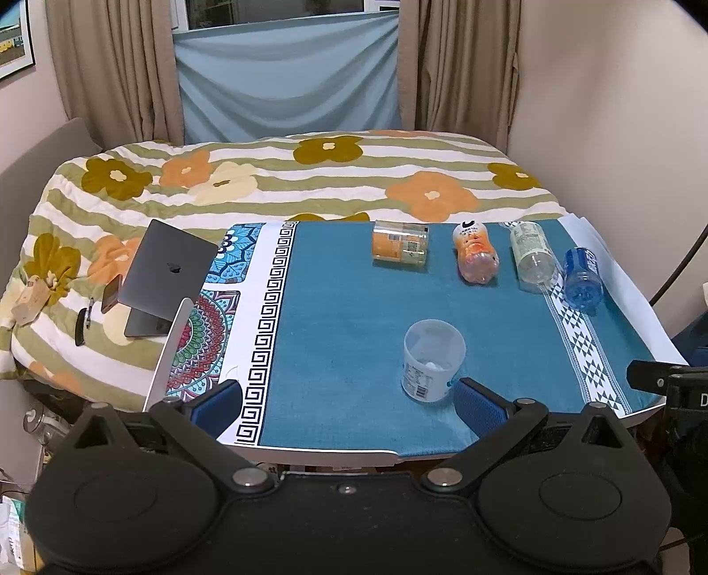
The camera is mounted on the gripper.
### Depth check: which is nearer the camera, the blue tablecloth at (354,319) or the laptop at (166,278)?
The blue tablecloth is nearer.

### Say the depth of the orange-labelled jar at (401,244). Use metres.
0.461 metres from the camera.

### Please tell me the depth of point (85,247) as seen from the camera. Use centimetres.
I'd say 80.0 centimetres.

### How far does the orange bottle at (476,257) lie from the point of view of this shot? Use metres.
About 0.433 metres from the camera.

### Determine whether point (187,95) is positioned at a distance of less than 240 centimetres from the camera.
yes

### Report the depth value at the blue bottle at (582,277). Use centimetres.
Roughly 39.5 centimetres from the viewpoint.

